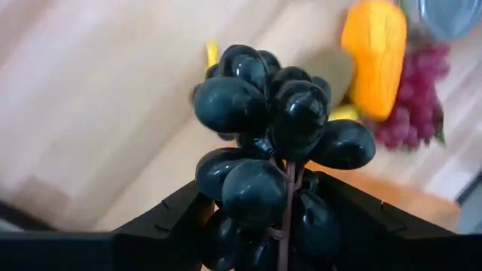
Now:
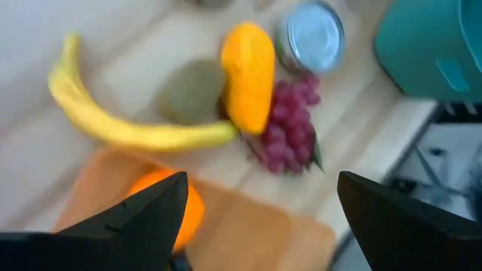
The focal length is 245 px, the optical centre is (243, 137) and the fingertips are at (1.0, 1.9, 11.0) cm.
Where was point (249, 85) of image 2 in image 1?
[380, 71]
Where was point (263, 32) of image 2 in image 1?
[395, 8]
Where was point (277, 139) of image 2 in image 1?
[402, 120]
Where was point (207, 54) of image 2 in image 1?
[325, 37]
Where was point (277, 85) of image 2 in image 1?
[403, 64]
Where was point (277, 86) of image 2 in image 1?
[403, 65]
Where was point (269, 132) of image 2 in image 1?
[394, 115]
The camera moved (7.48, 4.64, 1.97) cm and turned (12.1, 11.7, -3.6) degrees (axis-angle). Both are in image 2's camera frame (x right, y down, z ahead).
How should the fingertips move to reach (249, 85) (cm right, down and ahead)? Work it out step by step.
In image 1: (380, 71)
Lens distortion: small
Without the rotation = (380, 71) rotated by (-12.1, -11.7, 3.6) degrees = (319, 134)
Disparity in x = 319 − 249 = 70 px
Pixels from centre = 319 − 243 = 76 px
Depth = (focal length × move right − pixels from centre × move ahead) ÷ disparity = (245 × 7.48 − 76 × 1.97) ÷ 70 = (1832.6 − 149.72) ÷ 70 = 1682.88 ÷ 70 = 24.0 cm
Right of the camera = (x − centre x) × depth ÷ focal length = (249 − 243) × 24.0 ÷ 245 = 0.6 cm
Down from the camera = (y − centre y) × depth ÷ focal length = (85 − 137) × 24.0 ÷ 245 = -5.1 cm
From the fingertips = (right, down, depth) − fingertips = (0.6, -5.1, 24.0) − (1.0, 1.9, 11.0) = (-0.4, -7.0, 13.0) cm
If I closed now, would that point be between the fingertips? no
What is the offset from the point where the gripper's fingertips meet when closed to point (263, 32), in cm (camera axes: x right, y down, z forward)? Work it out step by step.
In image 1: (395, 8)
Lens distortion: small
Without the rotation = (395, 8) rotated by (-12.1, -11.7, 3.6) degrees = (329, 83)
Disparity in x = 329 − 263 = 66 px
Pixels from centre = 329 − 243 = 86 px
Depth = (focal length × move right − pixels from centre × move ahead) ÷ disparity = (245 × 7.48 − 86 × 1.97) ÷ 66 = (1832.6 − 169.42) ÷ 66 = 1663.18 ÷ 66 = 25.2 cm
Right of the camera = (x − centre x) × depth ÷ focal length = (263 − 243) × 25.2 ÷ 245 = 2.1 cm
Down from the camera = (y − centre y) × depth ÷ focal length = (32 − 137) × 25.2 ÷ 245 = -10.8 cm
From the fingertips = (right, down, depth) − fingertips = (2.1, -10.8, 25.2) − (1.0, 1.9, 11.0) = (1.1, -12.7, 14.2) cm
If I closed now, would that point be between the fingertips? no
